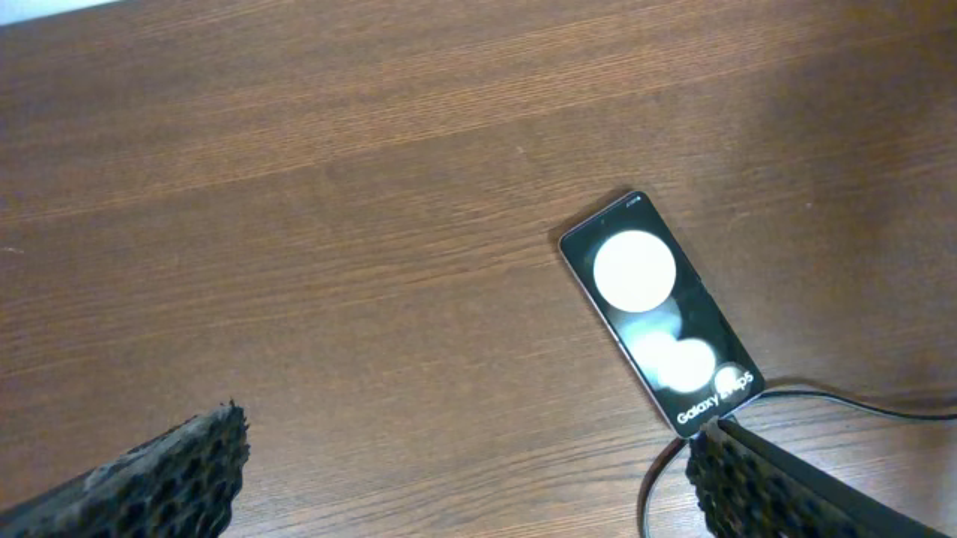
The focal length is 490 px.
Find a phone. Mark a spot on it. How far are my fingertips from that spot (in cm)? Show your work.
Where the fingertips would meet: pixel (475, 441), depth ≈ 9.5 cm
Phone: pixel (625, 259), depth ≈ 33.6 cm
Ahead = object depth − fingertip depth = 33.6 − 9.5 = 24.1 cm
Right of the fingertips ≈ 10.2 cm
Down from the fingertips ≈ -4.1 cm
Straight-line distance = √(ahead² + right² + down²) = √(24.1² + 10.2² + (-4.1)²) = 26.5 cm
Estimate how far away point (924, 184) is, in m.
0.342
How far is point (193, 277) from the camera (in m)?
0.351
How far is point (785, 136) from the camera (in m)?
0.344
